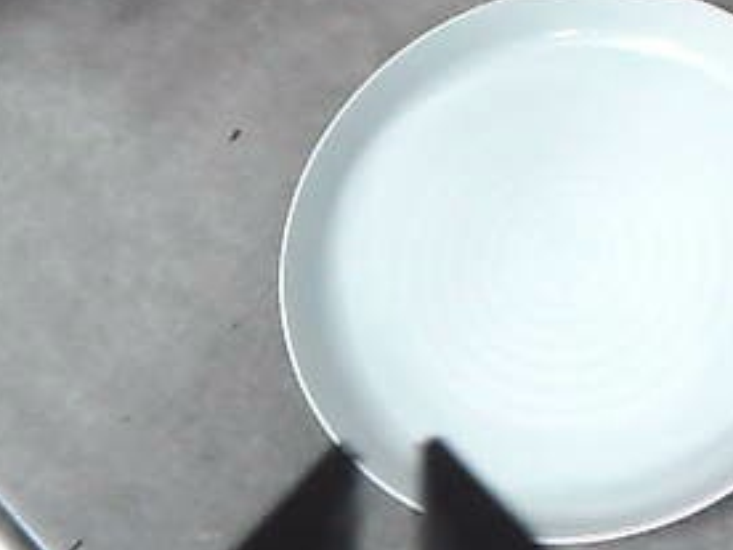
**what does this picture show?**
it shows a gripper's two dark fingers at the rim of an empty white plate on a grey surface.

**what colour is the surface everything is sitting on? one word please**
grey

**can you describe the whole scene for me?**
a round, pale white plate with a raised rim sits empty on a mottled grey surface, partly cut off at the right. two dark, blurry gripper fingers reach in from the bottom, with one side of the plate's rim between them. there are a few small dark specks on the surface, and a bit of a shiny edge shows in the bottom left corner.

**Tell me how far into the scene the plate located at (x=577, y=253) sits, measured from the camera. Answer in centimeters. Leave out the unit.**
38.3

